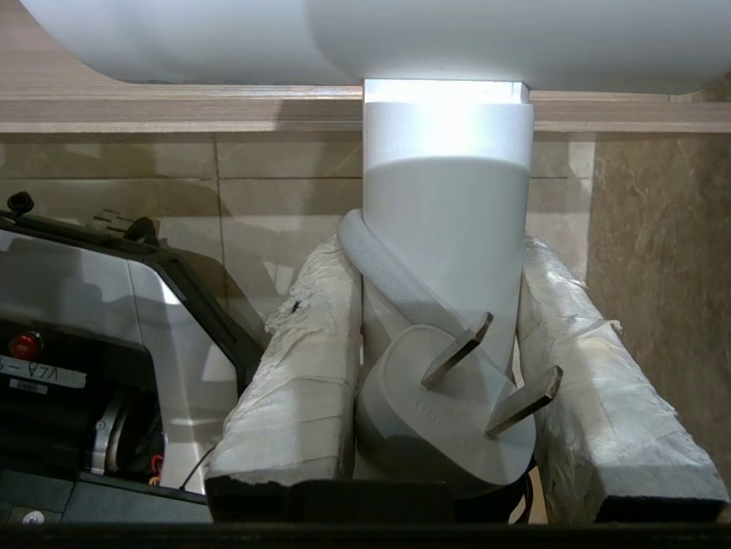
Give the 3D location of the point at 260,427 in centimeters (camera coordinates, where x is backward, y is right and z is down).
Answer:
(-7.6, -1.6, 2.3)

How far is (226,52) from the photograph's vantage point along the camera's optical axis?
0.094 m

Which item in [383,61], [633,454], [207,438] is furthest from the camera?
[207,438]

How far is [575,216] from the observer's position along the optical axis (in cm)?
73.7

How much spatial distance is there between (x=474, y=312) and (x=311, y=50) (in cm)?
6.2

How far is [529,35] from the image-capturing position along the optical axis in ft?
0.278

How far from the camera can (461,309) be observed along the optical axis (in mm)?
107

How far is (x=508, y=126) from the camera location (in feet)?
0.330

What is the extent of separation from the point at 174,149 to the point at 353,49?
2.279 ft

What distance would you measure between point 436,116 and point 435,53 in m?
0.013

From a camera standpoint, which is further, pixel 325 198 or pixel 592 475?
pixel 325 198

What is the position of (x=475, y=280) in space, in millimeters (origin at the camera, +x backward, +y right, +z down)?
(-107, 24, 1)

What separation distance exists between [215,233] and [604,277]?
0.572 metres

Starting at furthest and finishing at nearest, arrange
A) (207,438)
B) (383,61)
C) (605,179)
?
(605,179), (207,438), (383,61)

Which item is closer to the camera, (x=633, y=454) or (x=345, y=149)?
(x=633, y=454)

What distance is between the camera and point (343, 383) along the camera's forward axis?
0.087 m

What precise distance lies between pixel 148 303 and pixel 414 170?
49.8 cm

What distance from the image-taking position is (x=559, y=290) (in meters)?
0.110

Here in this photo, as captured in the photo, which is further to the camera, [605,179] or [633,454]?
[605,179]

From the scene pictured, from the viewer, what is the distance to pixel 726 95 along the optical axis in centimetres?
44.0

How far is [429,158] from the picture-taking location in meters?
0.101

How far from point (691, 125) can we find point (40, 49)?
0.527 metres

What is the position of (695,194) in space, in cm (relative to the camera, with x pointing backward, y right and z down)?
(-48.7, 34.0, -8.2)
